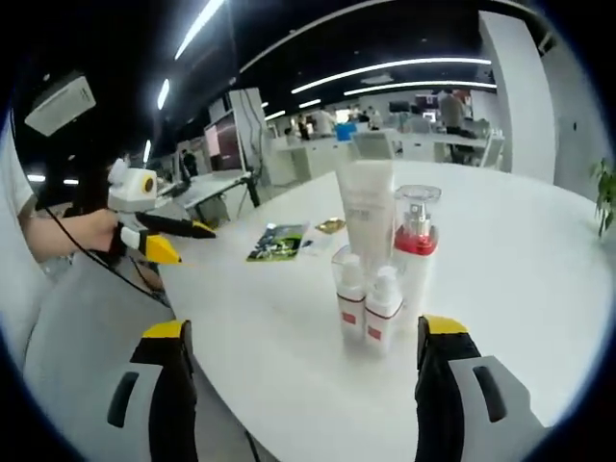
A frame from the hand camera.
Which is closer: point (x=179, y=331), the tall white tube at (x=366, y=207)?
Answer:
point (x=179, y=331)
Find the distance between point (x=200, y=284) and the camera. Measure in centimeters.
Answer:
approx. 38.6 cm
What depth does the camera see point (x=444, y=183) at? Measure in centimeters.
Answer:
approx. 59.6 cm
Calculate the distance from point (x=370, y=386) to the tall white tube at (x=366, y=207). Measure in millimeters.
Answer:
approx. 184 mm
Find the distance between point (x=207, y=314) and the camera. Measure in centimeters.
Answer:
approx. 30.3 cm
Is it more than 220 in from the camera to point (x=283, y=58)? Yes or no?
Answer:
no
